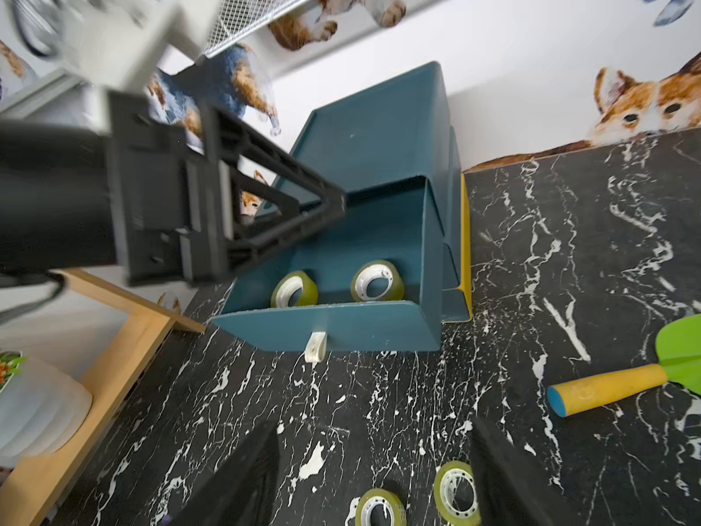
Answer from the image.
1. How much left-right adjustment before the fingers are lined up with the green toy trowel at (x=696, y=343)?
Right: 0.300 m
2. How far does the hand have to reach forward to get level with the green toy trowel at (x=696, y=343)?
0.157 m
